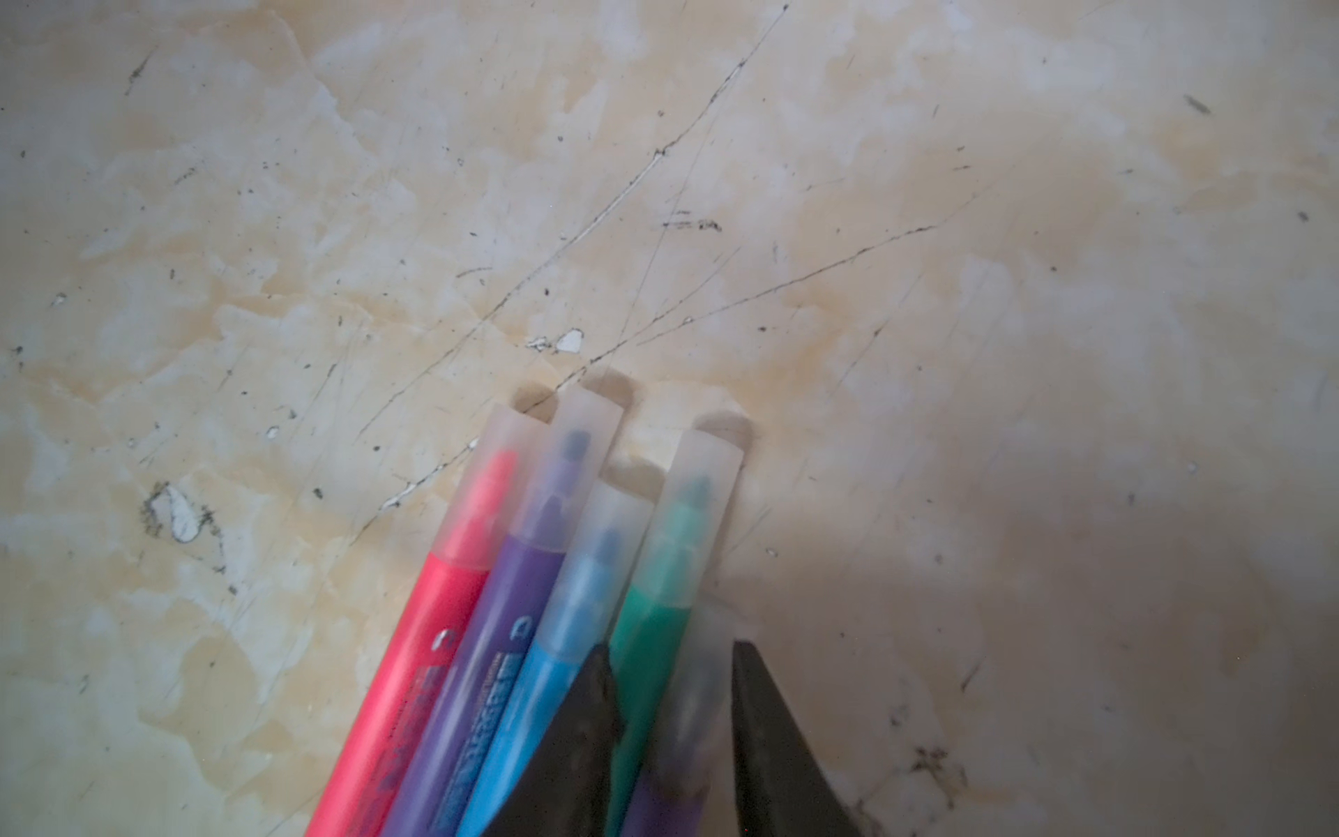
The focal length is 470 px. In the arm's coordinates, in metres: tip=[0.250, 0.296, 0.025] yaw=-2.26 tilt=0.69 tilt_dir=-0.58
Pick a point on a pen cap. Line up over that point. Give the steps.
Pen cap: pixel (700, 691)
Spot straight below the gripper: (681, 662)
Gap right in the image ≈ 0.004 m
Gap up in the image ≈ -0.005 m
Image right, in the arm's axes = (cos(yaw), sin(yaw)) = (cos(-2.26), sin(-2.26)) = (-0.636, -0.772)
Image up, in the arm's axes = (-sin(yaw), cos(yaw)) = (0.772, -0.636)
Move = gap right × image right + gap up × image up = 0.004 × (-0.636, -0.772) + (-0.005) × (0.772, -0.636) = (-0.006, 0.000) m
Goal = tip + move = (0.250, 0.296) + (-0.006, 0.000) = (0.244, 0.296) m
Distance to move = √((-0.006)² + 0.000²) = 0.006 m
Already lined up (within 0.02 m)? 0.006 < 0.02, so yes
